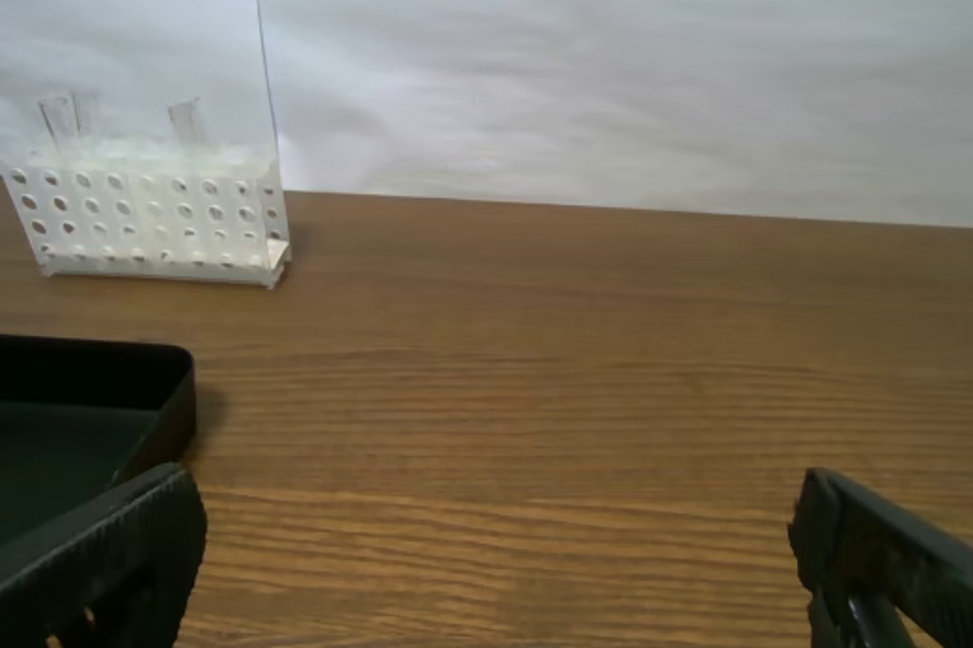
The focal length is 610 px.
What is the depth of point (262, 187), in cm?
43.0
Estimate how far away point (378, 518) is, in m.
0.296
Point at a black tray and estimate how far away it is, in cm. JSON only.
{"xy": [40, 415], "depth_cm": 33.7}
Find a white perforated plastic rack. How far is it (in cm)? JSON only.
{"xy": [135, 208], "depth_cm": 43.3}
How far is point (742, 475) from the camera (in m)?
0.332
